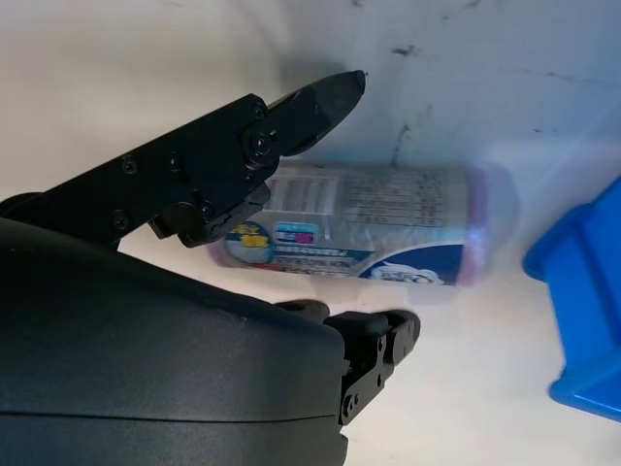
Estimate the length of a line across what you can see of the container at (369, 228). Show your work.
Physical size ≈ 4.9 cm
Edge pixels: (344, 276), (348, 164)
Size in pixels = √((348 - 344)² + (276 - 164)²) = 112 px
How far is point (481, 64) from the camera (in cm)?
13.5
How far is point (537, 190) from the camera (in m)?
0.167
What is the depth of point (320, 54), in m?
0.142
